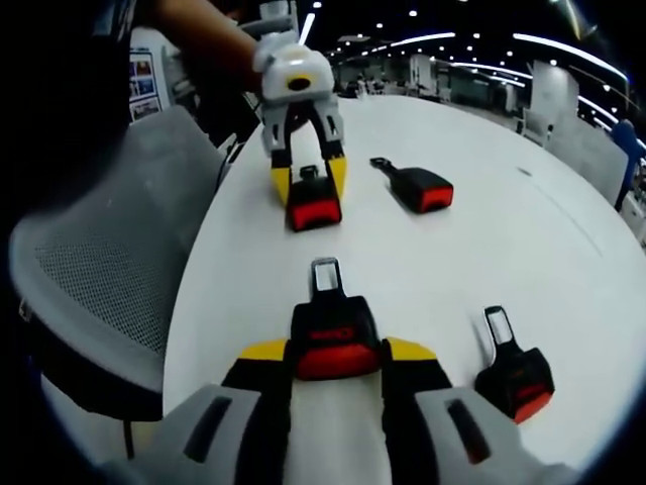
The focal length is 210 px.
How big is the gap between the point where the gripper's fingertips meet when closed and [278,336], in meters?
0.040

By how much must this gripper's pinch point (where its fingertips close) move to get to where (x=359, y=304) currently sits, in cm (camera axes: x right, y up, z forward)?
(1.4, 2.7, 0.1)

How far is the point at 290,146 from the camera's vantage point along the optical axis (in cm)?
23.0

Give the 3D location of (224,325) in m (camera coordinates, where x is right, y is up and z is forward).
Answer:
(-0.080, -0.059, 0.140)

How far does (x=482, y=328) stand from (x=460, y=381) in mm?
43

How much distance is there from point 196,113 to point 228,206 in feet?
4.055

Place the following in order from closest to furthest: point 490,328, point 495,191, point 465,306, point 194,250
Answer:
point 490,328
point 465,306
point 194,250
point 495,191

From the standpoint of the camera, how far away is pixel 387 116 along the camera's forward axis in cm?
61.4

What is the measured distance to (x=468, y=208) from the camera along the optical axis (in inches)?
8.23

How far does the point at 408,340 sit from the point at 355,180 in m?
0.215

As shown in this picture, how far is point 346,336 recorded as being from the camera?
107mm

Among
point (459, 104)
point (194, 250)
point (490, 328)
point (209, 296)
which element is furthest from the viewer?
point (459, 104)

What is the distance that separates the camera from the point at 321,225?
20.9 centimetres

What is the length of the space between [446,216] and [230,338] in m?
0.231

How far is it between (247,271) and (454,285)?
17.3 centimetres

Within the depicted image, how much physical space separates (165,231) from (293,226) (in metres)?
0.171

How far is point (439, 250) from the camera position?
0.561ft

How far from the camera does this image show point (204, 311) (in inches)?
5.91

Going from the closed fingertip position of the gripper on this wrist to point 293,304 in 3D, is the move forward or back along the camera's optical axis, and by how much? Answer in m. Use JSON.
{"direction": "forward", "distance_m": 0.025}

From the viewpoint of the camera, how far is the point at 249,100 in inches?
34.14

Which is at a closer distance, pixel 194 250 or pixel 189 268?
pixel 189 268

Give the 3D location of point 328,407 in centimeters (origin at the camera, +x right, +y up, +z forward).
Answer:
(-0.1, -9.1, 9.6)

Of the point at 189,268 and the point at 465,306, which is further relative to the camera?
the point at 189,268

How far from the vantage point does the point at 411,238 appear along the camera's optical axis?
0.606 feet

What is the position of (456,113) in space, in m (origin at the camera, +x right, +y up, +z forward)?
(0.631, 0.668, 0.763)

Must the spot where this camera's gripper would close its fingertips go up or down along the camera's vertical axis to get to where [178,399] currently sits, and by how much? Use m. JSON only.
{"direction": "down", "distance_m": 0.048}

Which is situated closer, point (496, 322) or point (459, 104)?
point (496, 322)
